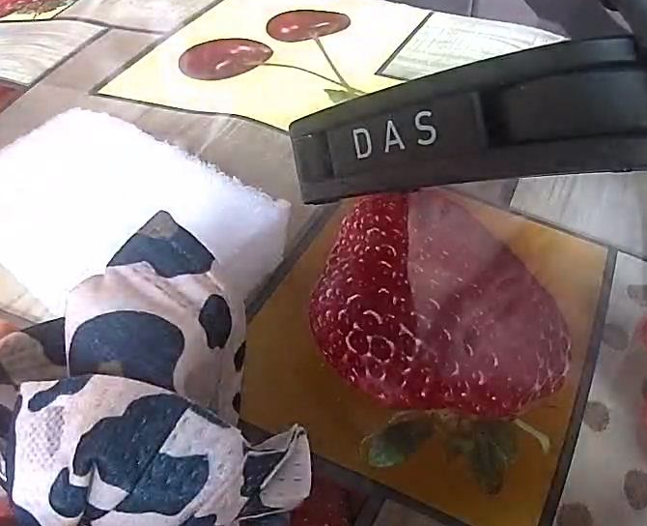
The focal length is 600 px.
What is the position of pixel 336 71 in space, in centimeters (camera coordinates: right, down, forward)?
(0.6, -7.8, 23.2)

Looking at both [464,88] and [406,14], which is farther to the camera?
[406,14]

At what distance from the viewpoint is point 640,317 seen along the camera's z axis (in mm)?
148

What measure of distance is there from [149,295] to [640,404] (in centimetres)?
11.5

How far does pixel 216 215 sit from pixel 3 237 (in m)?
0.058

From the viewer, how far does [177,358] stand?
8.8 centimetres

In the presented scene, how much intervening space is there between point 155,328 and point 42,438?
0.025m

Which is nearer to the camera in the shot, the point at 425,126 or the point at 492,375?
the point at 425,126

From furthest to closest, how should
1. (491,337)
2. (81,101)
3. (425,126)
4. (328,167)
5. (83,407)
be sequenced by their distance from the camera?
(81,101) → (491,337) → (328,167) → (425,126) → (83,407)

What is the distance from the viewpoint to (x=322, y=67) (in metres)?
0.234

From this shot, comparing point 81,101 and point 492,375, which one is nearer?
point 492,375

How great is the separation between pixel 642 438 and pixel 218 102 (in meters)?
0.180

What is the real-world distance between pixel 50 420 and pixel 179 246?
1.58 inches

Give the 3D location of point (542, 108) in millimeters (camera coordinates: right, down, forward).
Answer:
(32, -24, 83)

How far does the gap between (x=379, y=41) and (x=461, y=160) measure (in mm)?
173

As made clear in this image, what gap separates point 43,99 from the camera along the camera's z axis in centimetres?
22.9

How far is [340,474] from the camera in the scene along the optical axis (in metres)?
0.116

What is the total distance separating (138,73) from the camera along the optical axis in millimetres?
238

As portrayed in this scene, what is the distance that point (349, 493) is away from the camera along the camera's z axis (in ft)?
0.369

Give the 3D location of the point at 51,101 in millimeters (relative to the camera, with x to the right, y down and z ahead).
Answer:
(-112, -73, 227)

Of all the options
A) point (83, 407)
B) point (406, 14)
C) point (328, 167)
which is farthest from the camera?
point (406, 14)

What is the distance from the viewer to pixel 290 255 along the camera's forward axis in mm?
161

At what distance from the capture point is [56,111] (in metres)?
0.221
